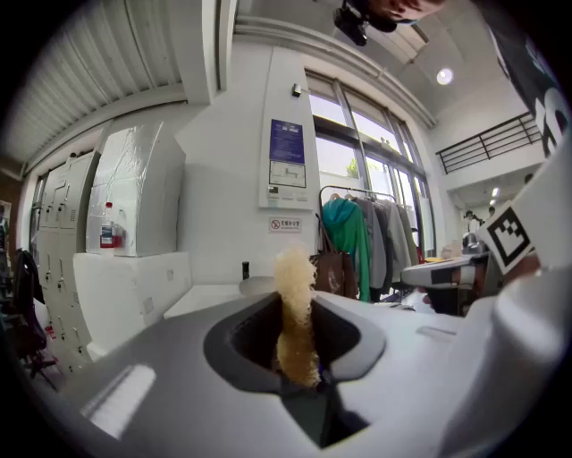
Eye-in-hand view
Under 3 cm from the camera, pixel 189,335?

nope

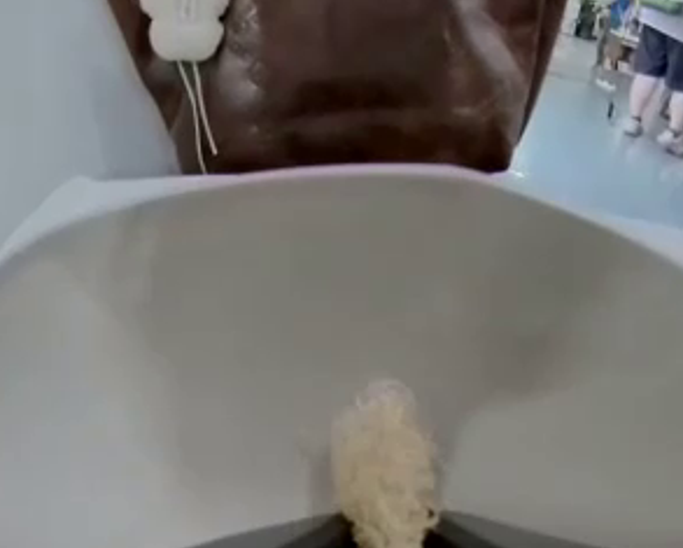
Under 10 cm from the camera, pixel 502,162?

nope

